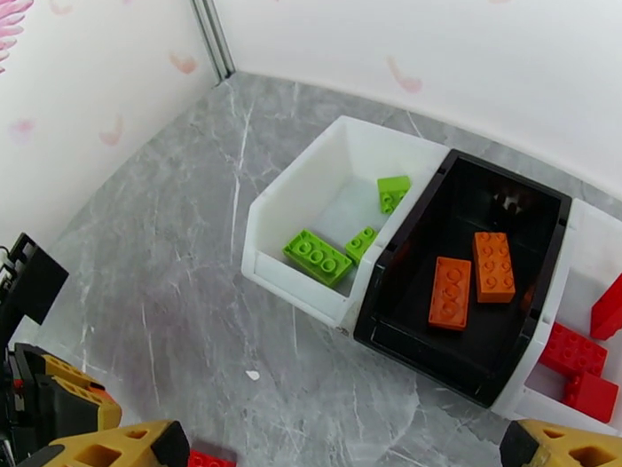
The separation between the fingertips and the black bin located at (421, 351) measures 18.0 centimetres.
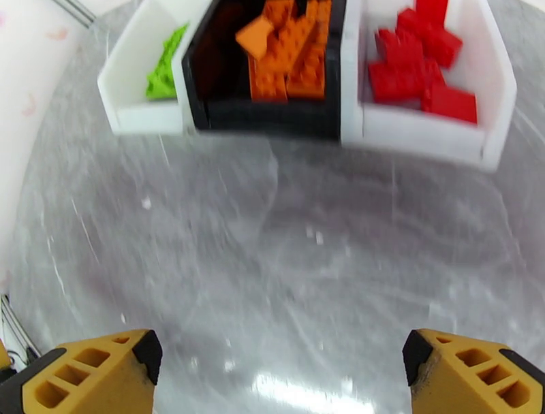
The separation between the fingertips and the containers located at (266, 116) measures 16.2 centimetres.
